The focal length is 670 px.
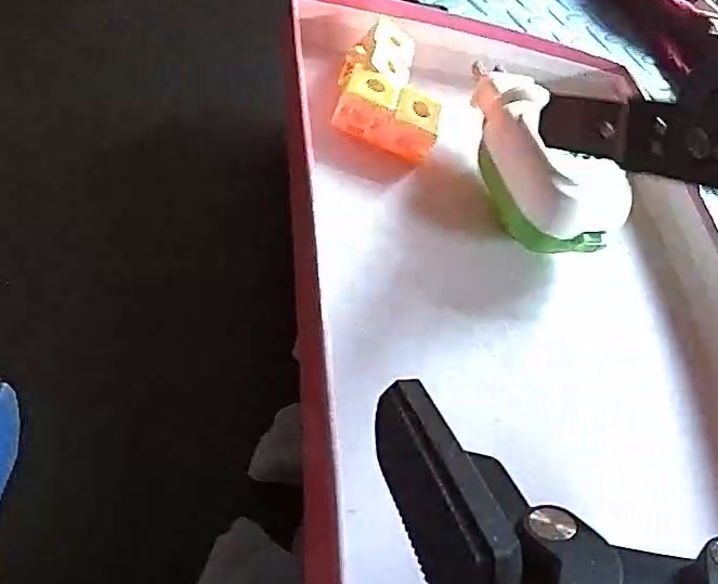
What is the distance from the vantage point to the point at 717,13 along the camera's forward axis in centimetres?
70.4

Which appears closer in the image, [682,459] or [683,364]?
[682,459]

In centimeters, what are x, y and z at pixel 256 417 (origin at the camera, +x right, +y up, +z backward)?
(-3.0, -3.8, -19.8)

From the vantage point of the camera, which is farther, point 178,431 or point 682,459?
point 682,459

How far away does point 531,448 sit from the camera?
0.204 metres

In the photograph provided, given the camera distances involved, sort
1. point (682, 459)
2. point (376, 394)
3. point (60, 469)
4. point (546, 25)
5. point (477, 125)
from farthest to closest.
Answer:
1. point (546, 25)
2. point (477, 125)
3. point (682, 459)
4. point (376, 394)
5. point (60, 469)

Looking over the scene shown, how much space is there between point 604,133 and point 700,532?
14.4 cm

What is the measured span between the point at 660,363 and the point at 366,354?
0.418ft

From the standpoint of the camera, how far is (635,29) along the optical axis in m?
0.441

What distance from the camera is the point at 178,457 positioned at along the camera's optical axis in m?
0.182

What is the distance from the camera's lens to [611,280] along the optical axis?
263 millimetres

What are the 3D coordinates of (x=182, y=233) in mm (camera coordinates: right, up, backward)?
(-62, 20, -227)

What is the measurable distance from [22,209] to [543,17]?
33.9cm

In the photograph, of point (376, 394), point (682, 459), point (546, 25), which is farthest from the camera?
point (546, 25)

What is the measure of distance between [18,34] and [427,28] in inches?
7.56

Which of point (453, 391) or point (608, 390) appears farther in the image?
point (608, 390)

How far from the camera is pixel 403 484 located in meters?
0.101

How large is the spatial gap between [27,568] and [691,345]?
25.7cm

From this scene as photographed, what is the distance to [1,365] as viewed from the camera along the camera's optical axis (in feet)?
0.583

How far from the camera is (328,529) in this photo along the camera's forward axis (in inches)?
5.60

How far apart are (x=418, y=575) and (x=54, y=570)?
96 millimetres

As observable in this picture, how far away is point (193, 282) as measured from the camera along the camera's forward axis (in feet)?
0.713

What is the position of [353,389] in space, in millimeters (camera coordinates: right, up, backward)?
(-1, -28, -194)
